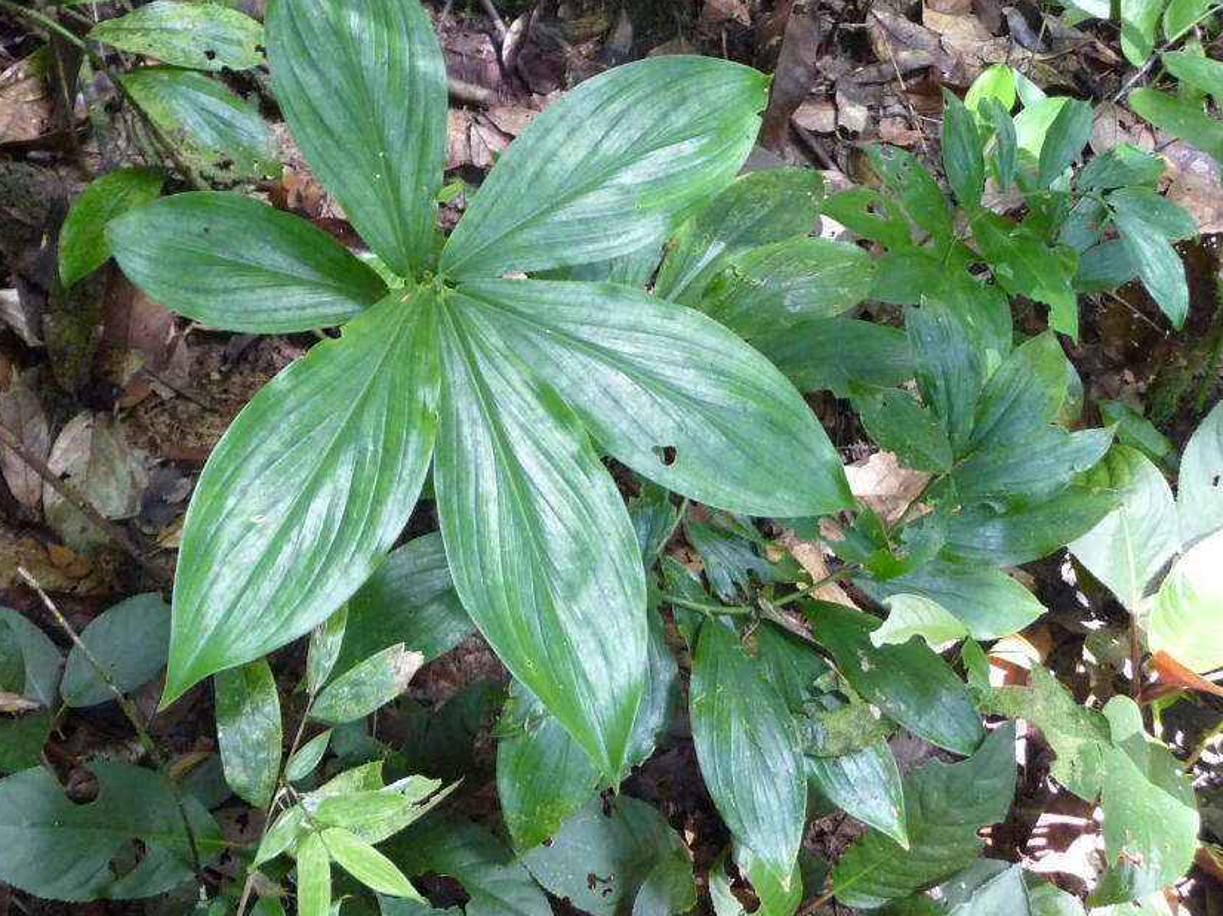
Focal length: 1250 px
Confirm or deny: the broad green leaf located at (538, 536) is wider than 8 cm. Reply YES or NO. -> YES.
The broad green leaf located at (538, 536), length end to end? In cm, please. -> Approx. 27.7 cm.
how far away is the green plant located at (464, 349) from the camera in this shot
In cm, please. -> Approx. 72.3 cm.
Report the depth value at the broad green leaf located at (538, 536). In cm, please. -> Approx. 68.7 cm.
